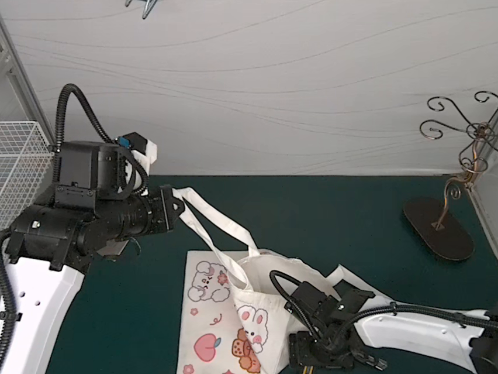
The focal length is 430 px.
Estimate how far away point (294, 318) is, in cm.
73.2
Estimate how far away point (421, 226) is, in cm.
111.2
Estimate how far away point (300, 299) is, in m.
0.718
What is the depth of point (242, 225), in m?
0.802
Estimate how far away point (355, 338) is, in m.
0.632
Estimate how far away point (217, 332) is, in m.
0.919
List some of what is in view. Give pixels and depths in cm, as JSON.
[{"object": "copper jewelry stand black base", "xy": [425, 217], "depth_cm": 111.1}]
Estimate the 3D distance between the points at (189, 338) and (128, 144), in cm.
48.0
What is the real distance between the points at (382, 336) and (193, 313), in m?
0.487
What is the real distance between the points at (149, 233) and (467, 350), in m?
0.431
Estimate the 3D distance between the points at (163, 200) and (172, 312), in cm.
44.3
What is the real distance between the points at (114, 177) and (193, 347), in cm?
49.5
